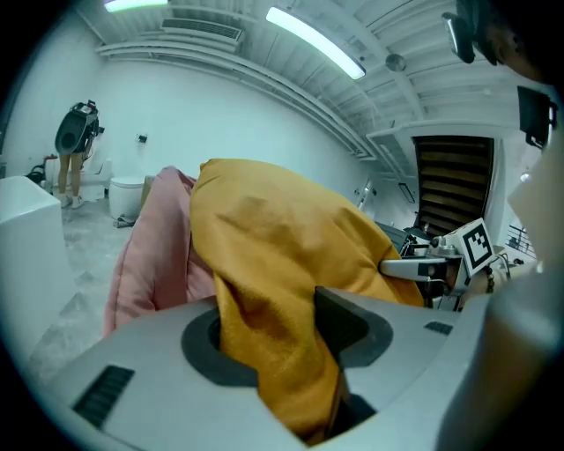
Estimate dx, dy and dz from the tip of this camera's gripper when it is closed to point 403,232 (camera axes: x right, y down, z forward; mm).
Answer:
(1384, 59, 1154)

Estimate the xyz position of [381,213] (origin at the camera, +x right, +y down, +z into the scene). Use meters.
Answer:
(2.932, -0.302, 3.548)

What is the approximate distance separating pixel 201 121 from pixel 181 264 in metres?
2.344

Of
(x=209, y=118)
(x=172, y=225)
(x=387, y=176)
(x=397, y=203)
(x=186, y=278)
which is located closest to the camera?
(x=172, y=225)

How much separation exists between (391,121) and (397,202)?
10.022ft

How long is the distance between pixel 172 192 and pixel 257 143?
82.81 inches

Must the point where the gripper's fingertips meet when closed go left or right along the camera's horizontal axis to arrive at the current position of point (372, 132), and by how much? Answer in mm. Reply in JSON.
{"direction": "right", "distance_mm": 1596}

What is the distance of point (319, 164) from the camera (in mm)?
2437

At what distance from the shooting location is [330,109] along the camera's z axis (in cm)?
192.1

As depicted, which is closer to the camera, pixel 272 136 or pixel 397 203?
pixel 272 136

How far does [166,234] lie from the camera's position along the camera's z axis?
226 millimetres

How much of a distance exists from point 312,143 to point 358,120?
989 mm

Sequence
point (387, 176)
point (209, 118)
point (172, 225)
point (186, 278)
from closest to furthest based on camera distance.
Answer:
point (172, 225) < point (186, 278) < point (209, 118) < point (387, 176)

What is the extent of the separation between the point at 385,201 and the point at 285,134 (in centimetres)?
347.8

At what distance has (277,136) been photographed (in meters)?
2.025

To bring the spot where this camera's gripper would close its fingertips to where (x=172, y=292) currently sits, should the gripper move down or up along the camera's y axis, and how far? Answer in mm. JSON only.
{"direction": "down", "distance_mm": 93}

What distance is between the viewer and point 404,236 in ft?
4.086

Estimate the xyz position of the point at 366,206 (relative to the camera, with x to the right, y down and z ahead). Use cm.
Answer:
(213.8, -44.8, 318.5)

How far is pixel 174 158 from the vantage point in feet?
5.074

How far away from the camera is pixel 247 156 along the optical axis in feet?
6.419

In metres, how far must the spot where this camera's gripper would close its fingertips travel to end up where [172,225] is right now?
0.294

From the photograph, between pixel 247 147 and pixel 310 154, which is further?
pixel 310 154

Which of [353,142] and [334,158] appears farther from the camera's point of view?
[334,158]

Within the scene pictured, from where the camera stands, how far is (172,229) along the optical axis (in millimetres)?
242

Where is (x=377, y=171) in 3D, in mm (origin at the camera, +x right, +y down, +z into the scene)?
(2474, -1400, 3010)

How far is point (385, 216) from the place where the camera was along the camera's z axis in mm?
3672

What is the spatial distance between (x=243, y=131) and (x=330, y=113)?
1.433 meters
